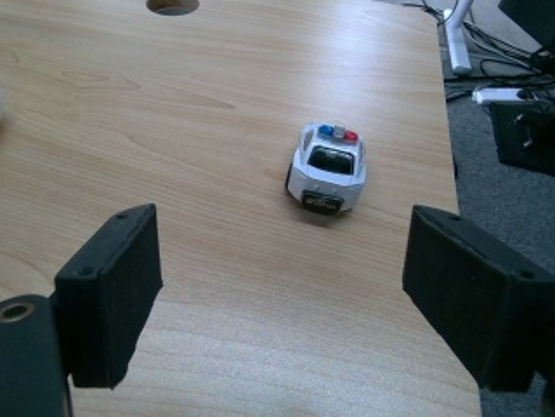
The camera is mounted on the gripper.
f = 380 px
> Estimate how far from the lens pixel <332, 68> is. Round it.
Approximately 31 cm.
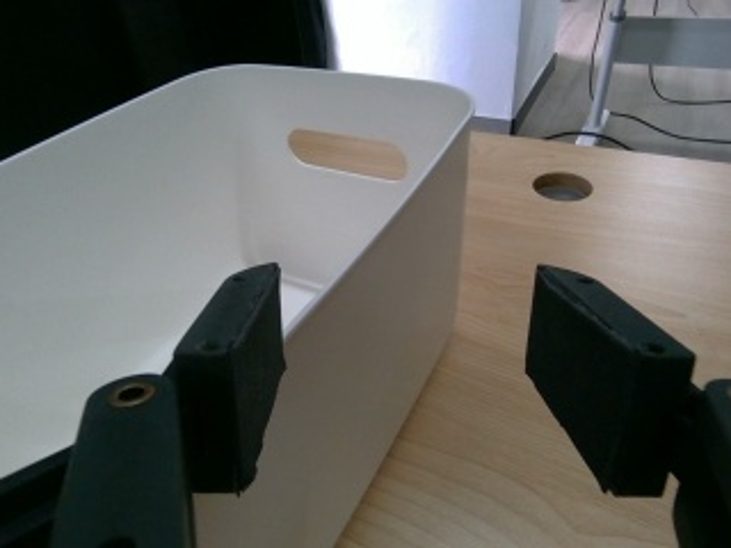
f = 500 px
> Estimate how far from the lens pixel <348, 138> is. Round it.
Approximately 55 cm.
